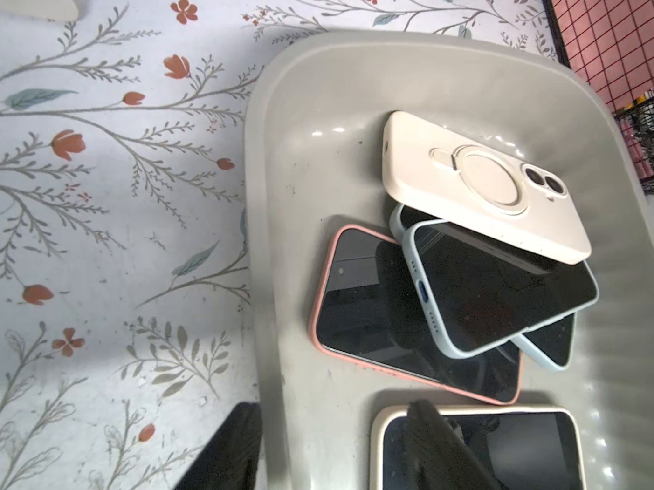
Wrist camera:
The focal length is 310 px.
Prompt: Work out which of the spot at (2, 214) and the spot at (467, 128) is closer to the camera.
Response: spot at (2, 214)

Prompt: I'd like the distance from the camera to the spot at (6, 132). Use centimeters. Just the number.
Response: 16.2

Prompt: Guess how far the spot at (191, 200) is from the lens. Use centimeters. Just the number.
Response: 18.2

Prompt: What's the straight distance from the spot at (2, 214) over to the spot at (226, 70)? Use centimeters. Just the number.
Response: 14.1

Prompt: Give me the depth of the spot at (128, 237). Use centimeters. Just the number.
Response: 16.9

